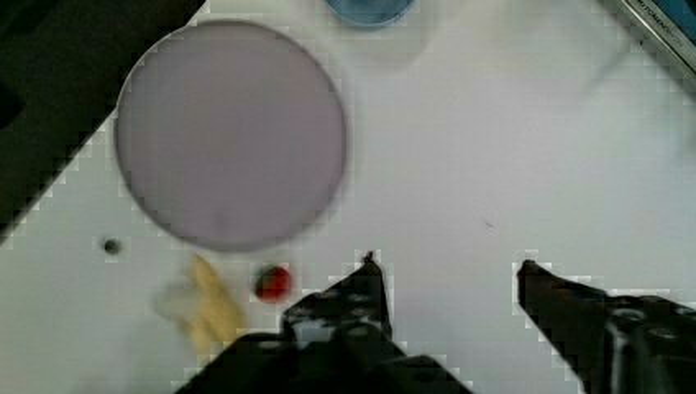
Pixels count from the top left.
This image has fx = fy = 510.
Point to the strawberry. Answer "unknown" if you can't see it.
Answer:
column 273, row 281
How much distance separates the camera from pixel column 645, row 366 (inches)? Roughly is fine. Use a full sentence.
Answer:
Pixel column 645, row 366 appears at a camera distance of 4 inches.
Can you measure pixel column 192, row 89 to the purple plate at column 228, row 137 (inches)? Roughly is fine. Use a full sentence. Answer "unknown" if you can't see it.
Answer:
The vector from pixel column 192, row 89 to the purple plate at column 228, row 137 has a length of 2 inches.
